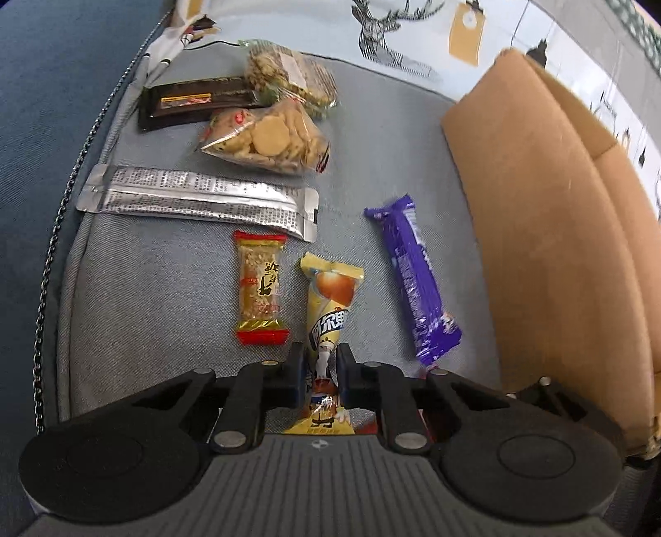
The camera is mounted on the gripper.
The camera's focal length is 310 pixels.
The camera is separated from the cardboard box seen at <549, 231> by 6.8 inches.
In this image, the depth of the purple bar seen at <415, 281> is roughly 7.5 inches.
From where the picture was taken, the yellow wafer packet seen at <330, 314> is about 6.0 inches away.
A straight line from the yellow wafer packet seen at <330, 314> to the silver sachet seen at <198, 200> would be 4.2 inches long.
